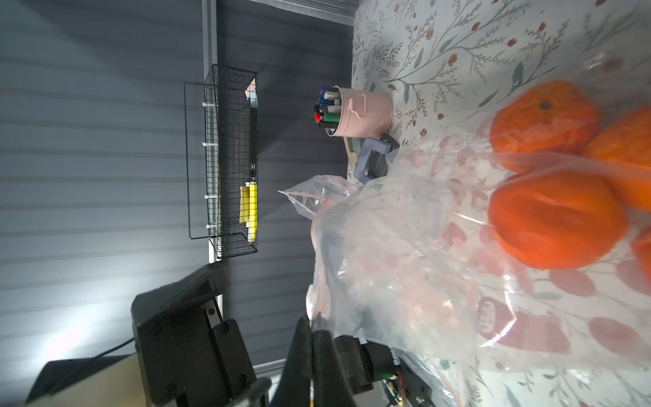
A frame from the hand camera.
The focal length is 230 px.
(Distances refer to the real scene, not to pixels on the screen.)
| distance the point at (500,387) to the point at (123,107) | 824 mm |
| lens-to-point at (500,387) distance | 281 mm |
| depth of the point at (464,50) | 320 mm |
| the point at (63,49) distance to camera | 480 mm |
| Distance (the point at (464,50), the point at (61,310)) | 948 mm |
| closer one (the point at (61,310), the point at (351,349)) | The point at (351,349) |
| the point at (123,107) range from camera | 522 mm |
